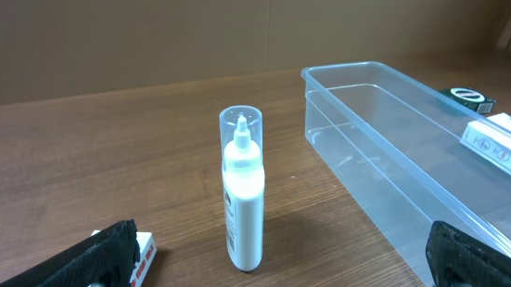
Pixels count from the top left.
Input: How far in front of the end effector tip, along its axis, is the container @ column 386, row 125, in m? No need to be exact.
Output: around 0.32 m
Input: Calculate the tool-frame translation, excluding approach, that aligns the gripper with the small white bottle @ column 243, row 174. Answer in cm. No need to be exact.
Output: left: 3 cm, then down: 5 cm
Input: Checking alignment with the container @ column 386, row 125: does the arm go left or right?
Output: right
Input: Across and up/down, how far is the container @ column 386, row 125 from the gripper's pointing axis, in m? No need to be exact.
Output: right: 0.15 m, then down: 0.11 m
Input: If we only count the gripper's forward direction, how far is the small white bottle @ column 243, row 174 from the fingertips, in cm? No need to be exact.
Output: around 10 cm
